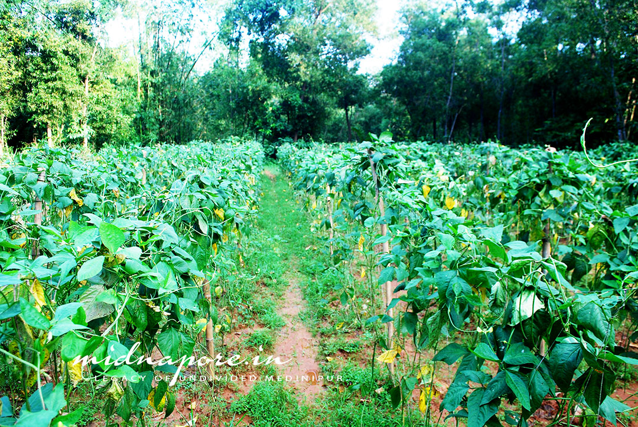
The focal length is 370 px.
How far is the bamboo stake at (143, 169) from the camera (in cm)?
295.7
